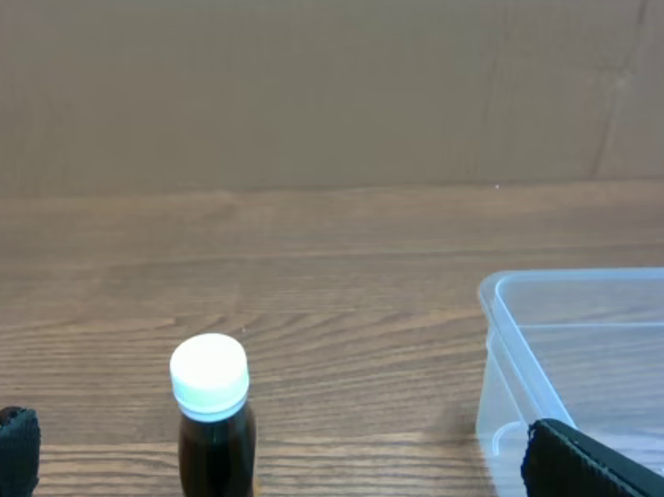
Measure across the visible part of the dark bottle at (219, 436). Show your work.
True span ≈ 2.9 cm
Edges: (180, 441), (255, 433)
Apparent span = √((255 - 180)² + (441 - 433)²) = 75 px
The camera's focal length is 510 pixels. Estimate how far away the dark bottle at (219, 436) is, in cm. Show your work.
Distance = focal length × true span / apparent span = 510 × 2.9 / 75 = 19.7 cm
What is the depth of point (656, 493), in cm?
6.6
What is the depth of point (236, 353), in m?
0.20
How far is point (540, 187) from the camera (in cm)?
59.8
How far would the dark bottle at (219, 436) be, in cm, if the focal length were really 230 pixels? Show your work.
Distance = focal length × true span / apparent span = 230 × 2.9 / 75 = 8.9 cm
